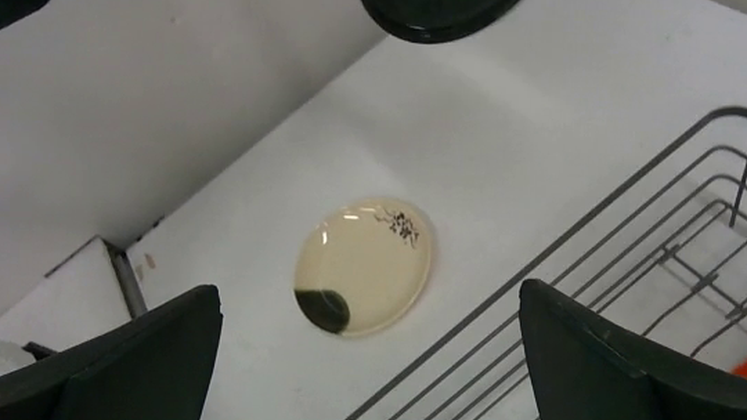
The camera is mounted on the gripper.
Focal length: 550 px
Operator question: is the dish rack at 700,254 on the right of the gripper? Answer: yes
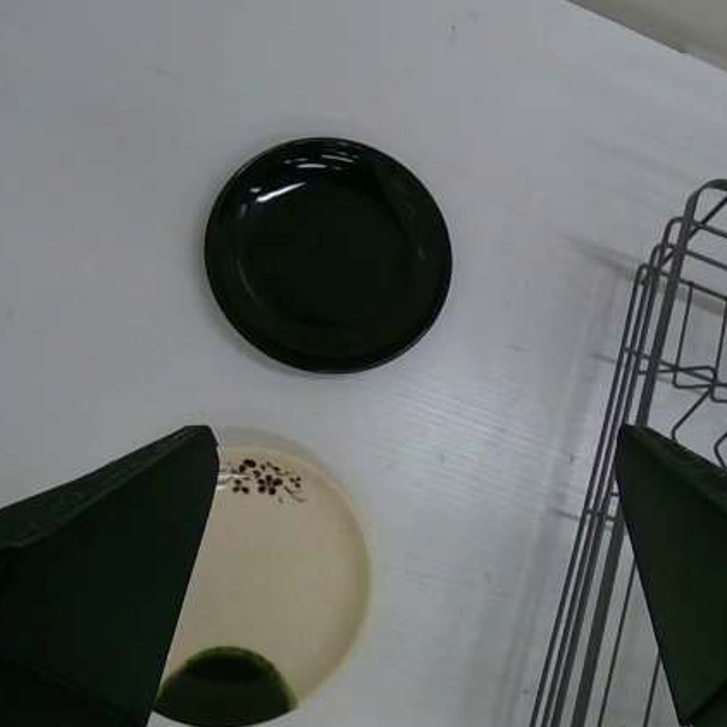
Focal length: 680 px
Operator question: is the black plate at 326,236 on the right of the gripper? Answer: no
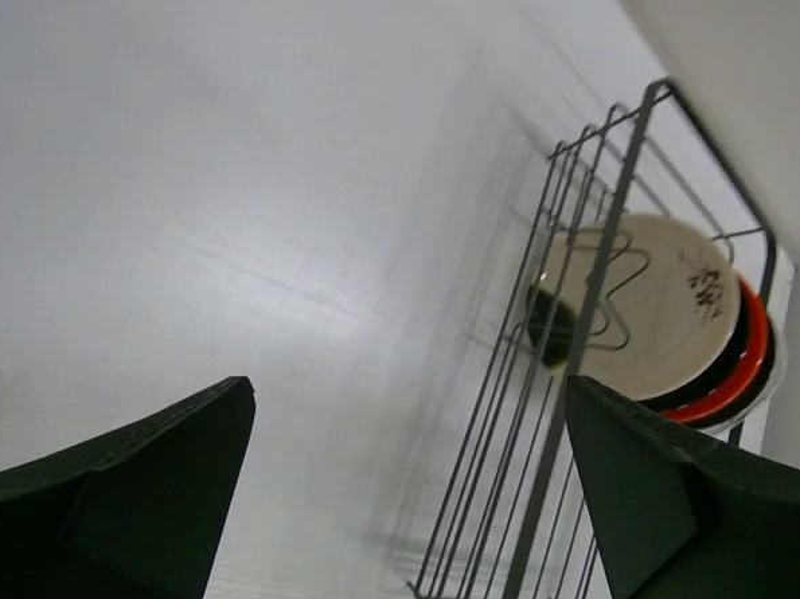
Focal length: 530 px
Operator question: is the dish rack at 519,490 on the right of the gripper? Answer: yes
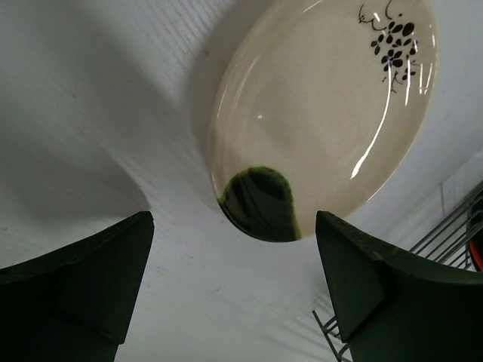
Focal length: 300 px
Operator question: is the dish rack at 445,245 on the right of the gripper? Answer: yes
